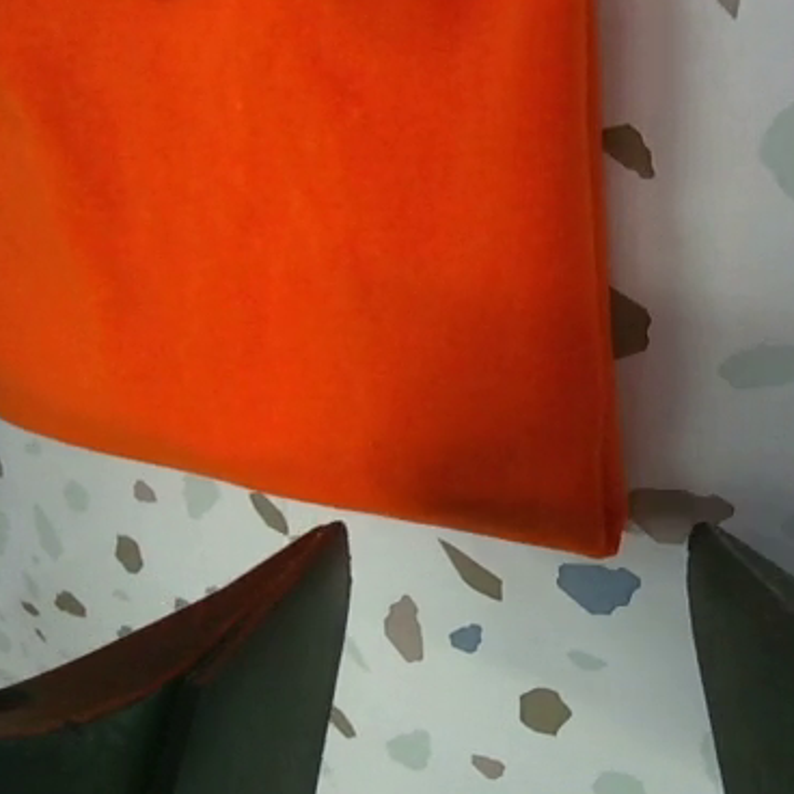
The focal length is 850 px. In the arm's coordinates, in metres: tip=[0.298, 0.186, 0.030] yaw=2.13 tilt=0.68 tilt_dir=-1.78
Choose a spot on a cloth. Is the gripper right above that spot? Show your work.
Cloth: at (231, 190)
Where the gripper would land: (538, 524)
Gap right in the picture ≈ -0.062 m
Gap up in the picture ≈ 0.055 m
Picture right, in the arm's axes = (cos(yaw), sin(yaw)) = (cos(2.13), sin(2.13)) = (-0.531, 0.848)
Picture up, in the arm's axes = (-sin(yaw), cos(yaw)) = (-0.848, -0.531)
Move = gap right × picture right + gap up × picture up = -0.062 × (-0.531, 0.848) + 0.055 × (-0.848, -0.531) = (-0.014, -0.082) m
New position = tip + move = (0.298, 0.186) + (-0.014, -0.082) = (0.284, 0.104) m
Distance to move = √((-0.014)² + (-0.082)²) = 0.083 m
Lined up (within 0.02 m)? 0.083 ≥ 0.02, so no
